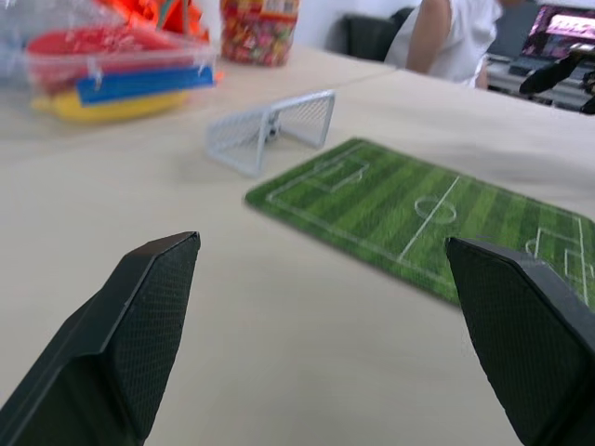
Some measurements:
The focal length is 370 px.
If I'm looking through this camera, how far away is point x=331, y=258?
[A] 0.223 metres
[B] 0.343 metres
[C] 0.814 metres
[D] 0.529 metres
A
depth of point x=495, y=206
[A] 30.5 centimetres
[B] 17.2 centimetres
A
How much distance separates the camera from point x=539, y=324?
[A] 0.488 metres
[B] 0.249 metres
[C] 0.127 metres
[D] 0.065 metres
D
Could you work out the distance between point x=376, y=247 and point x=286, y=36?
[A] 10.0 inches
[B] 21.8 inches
B
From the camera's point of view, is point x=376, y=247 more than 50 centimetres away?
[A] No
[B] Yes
A
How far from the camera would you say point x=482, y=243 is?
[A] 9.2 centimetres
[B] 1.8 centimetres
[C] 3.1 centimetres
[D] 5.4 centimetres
A
